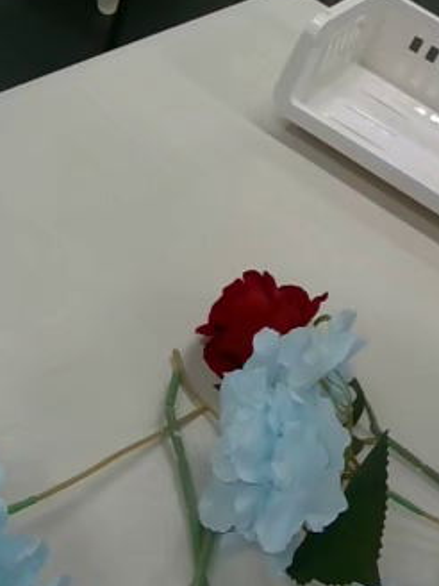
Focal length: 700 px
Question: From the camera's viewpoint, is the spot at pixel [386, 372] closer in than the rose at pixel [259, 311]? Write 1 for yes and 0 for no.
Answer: 0

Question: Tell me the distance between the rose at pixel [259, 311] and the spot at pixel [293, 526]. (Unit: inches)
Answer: 5.7 in.

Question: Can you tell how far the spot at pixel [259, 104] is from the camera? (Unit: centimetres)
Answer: 77.1 cm.

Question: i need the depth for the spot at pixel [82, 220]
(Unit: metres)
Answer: 0.561 m.

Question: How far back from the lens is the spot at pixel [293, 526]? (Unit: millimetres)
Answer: 368 mm.

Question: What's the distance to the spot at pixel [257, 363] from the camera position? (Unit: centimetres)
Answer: 41.6 cm.

